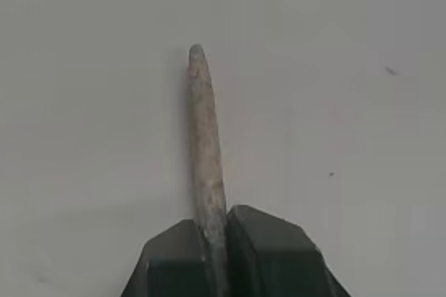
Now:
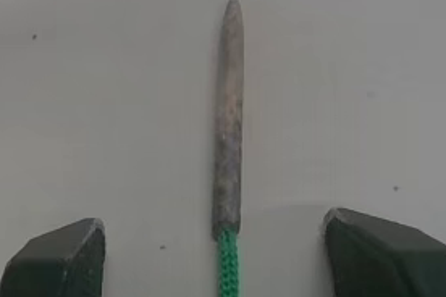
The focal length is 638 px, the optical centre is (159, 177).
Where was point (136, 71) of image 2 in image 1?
out of view
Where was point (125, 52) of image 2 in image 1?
out of view
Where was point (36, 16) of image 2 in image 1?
out of view
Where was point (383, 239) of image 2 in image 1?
on the gripper
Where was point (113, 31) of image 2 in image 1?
out of view
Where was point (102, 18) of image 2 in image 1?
out of view
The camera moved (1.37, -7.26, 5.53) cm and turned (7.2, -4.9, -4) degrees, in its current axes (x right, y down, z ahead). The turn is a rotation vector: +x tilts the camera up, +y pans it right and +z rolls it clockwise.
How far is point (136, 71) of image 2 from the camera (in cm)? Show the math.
Match in image 1: out of view, so can't triangulate
Depth ~ 12.2 cm
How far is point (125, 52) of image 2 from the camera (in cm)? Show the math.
Match in image 1: out of view, so can't triangulate
Depth ~ 12.5 cm
